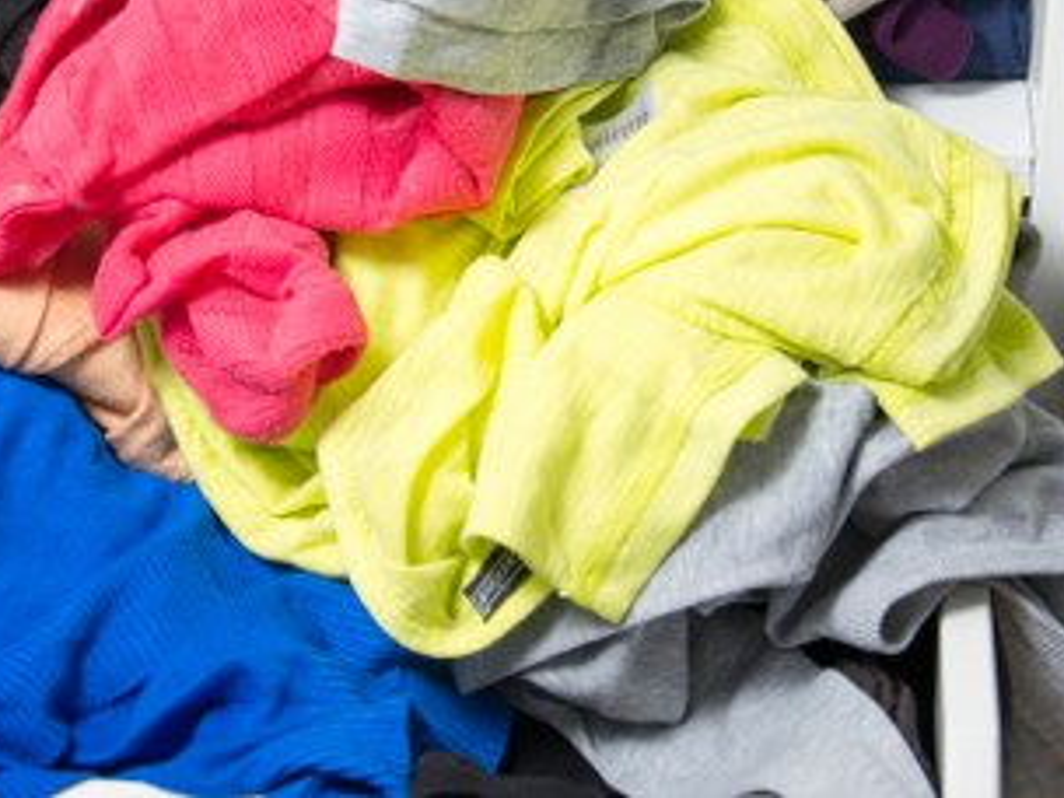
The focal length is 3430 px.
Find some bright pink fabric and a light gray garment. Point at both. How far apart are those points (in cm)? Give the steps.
Bright pink fabric: pixel (218, 134), depth ≈ 122.0 cm
Light gray garment: pixel (747, 726), depth ≈ 117.4 cm
Offset across the image ≈ 27.4 cm
Depth offset = 122.0 − 117.4 = 4.6 cm
Distance = √(offset across the image² + depth offset²) = √(27.4² + 4.6²) = 27.8 cm
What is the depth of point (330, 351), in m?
1.188
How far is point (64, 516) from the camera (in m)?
1.227
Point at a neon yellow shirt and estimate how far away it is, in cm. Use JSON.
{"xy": [638, 323], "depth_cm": 115.7}
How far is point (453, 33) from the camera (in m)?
1.165
